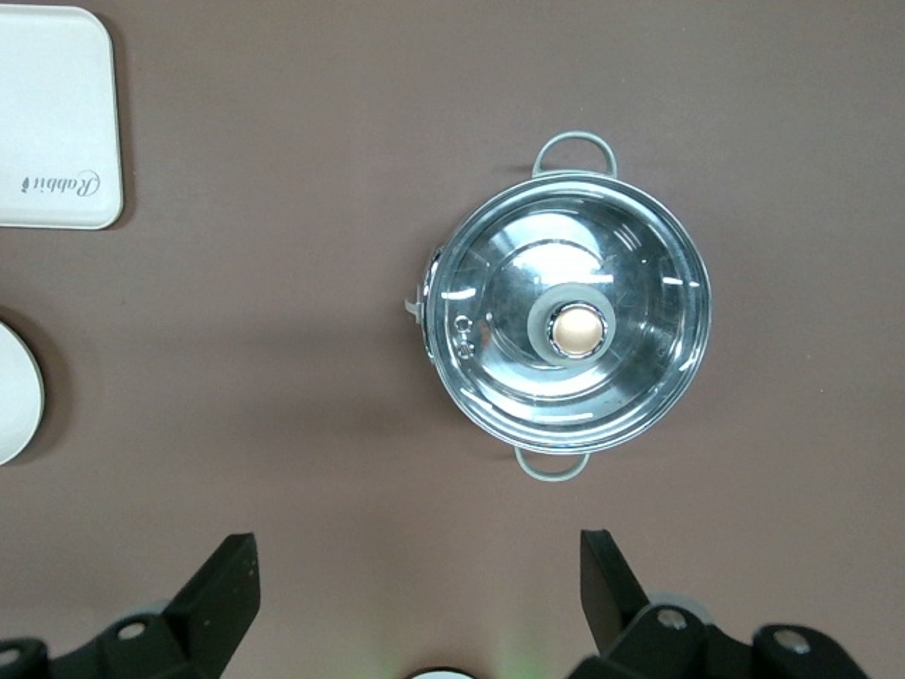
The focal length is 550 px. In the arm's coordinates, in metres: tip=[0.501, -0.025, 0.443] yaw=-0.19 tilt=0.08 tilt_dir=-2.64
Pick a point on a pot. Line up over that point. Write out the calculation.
Pot: at (560, 307)
Going straight down, the gripper lands at: (461, 352)
Error right in the image ~ 0.078 m
Error up in the image ~ 0.041 m
Image right, in the arm's axes = (cos(yaw), sin(yaw)) = (cos(-0.19), sin(-0.19)) = (0.982, -0.189)
Image up, in the arm's axes = (-sin(yaw), cos(yaw)) = (0.189, 0.982)
Move = error right * image right + error up * image up = 0.078 * (0.982, -0.189) + 0.041 * (0.189, 0.982) = (0.084, 0.026) m
Target = tip + move = (0.501, -0.025) + (0.084, 0.026) = (0.585, 0.001) m
Distance to move = sqrt(0.084**2 + 0.026**2) = 0.088 m
Lined up to begin with (within 0.02 m)? 0.088 >= 0.02, so no
